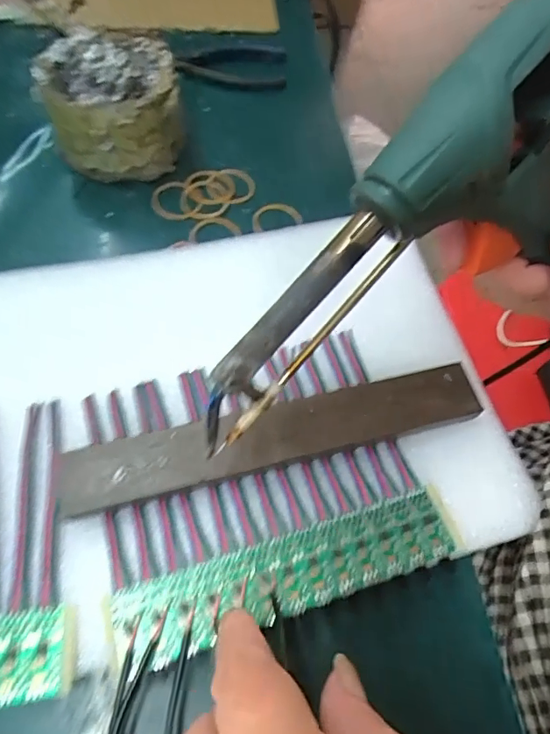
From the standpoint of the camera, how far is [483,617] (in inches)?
9.18

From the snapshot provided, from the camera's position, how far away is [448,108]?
0.16 m

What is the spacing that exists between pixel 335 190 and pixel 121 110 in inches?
8.00

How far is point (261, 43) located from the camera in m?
0.41

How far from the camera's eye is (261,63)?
1.313 feet

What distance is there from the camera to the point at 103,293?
0.29 m

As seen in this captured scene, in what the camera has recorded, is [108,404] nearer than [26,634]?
No

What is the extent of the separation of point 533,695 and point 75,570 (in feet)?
0.70

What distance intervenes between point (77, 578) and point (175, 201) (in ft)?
0.78

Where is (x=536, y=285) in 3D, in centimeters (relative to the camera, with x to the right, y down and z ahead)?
(11.6, -3.6, 21.6)

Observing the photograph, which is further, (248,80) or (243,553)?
(248,80)

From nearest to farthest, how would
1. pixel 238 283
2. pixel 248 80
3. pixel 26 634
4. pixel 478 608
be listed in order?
pixel 26 634 < pixel 478 608 < pixel 238 283 < pixel 248 80

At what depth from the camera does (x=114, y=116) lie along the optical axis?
0.29 metres

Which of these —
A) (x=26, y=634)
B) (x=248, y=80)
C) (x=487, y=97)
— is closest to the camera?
(x=487, y=97)

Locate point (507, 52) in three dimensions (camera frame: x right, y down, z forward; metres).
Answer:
(0.075, -0.101, 0.157)

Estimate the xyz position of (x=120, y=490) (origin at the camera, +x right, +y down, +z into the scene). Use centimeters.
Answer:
(-6.8, 5.4, 21.6)

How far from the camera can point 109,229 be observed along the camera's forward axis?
0.34m

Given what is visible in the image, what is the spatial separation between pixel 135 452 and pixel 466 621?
17.5cm

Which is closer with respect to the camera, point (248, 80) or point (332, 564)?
point (332, 564)

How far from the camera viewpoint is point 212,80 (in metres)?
0.39

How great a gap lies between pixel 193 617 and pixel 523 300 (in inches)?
8.01

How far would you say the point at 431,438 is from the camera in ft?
0.85

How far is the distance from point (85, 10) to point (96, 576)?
455 mm
